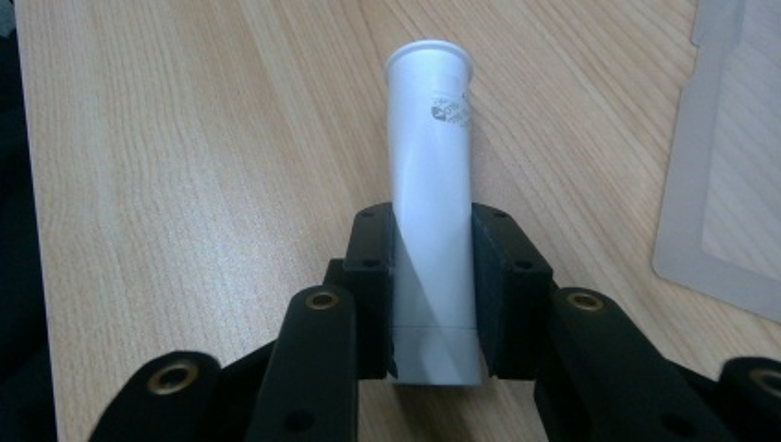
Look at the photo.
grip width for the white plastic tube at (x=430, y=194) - 18 mm
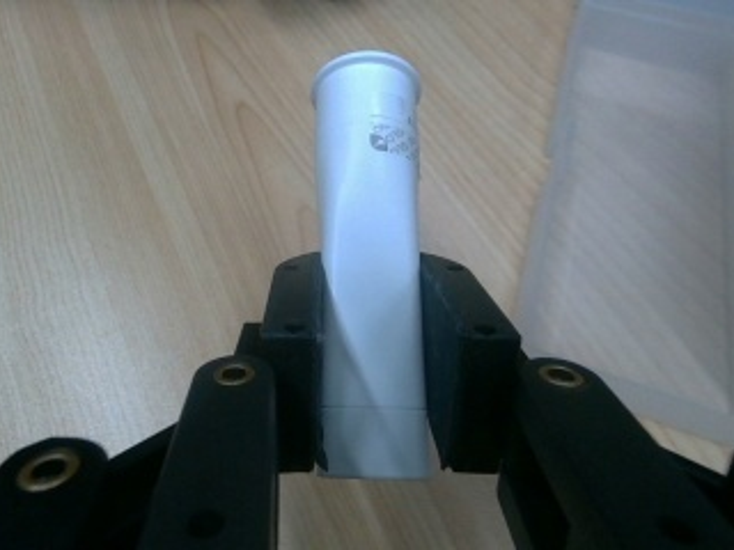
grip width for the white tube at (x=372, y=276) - 19 mm
